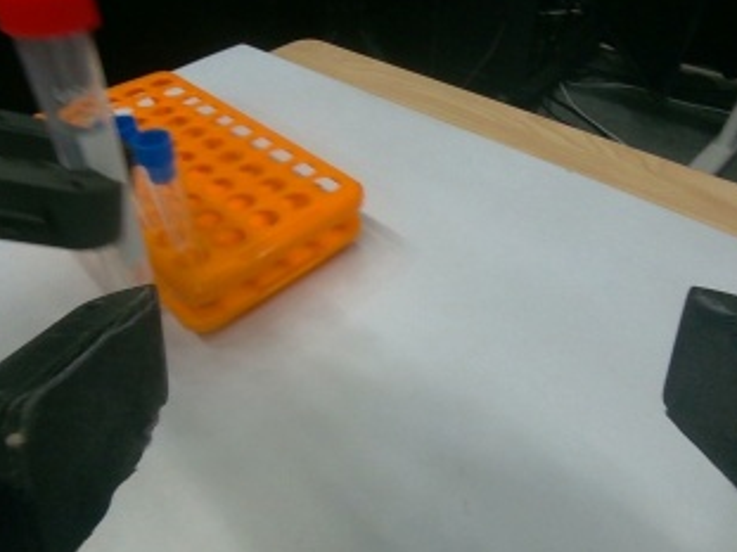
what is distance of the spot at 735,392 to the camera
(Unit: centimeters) Its depth is about 7.3 cm.
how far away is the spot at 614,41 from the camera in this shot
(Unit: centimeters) About 181.6 cm.
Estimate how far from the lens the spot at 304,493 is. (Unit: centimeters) Looks like 22.3 cm.
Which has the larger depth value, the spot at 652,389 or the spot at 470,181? Farther: the spot at 470,181
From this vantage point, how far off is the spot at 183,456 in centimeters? That's 23.6 cm.
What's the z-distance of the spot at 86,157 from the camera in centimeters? The depth is 14.3 cm.
